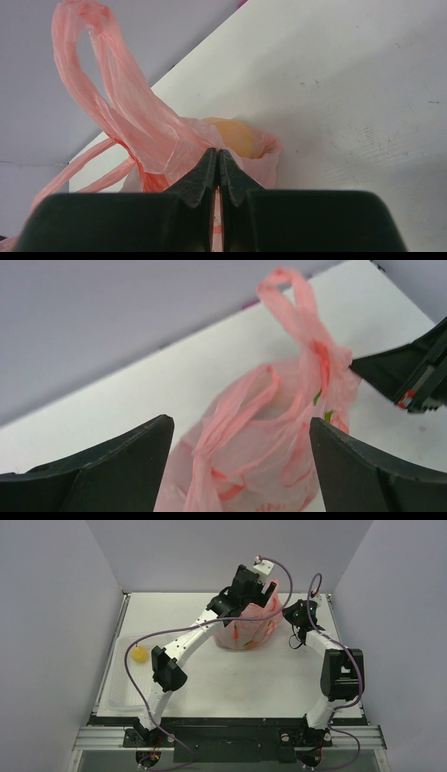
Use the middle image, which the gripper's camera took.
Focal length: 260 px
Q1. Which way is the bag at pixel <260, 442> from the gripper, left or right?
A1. right

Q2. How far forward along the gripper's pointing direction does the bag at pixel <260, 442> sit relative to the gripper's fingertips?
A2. approximately 1.7 in

